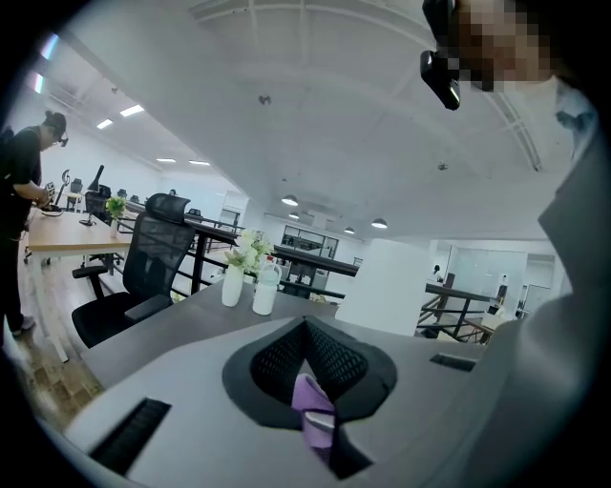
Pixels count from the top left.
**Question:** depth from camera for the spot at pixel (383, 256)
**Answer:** about 0.22 metres

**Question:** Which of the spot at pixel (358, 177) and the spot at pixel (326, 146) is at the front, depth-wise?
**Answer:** the spot at pixel (326, 146)

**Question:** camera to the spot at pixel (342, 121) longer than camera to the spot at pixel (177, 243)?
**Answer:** yep

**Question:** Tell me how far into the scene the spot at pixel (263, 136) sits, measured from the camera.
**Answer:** about 3.00 metres

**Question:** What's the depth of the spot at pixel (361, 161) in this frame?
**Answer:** about 3.14 metres

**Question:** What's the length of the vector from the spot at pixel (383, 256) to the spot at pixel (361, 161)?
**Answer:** about 3.78 metres

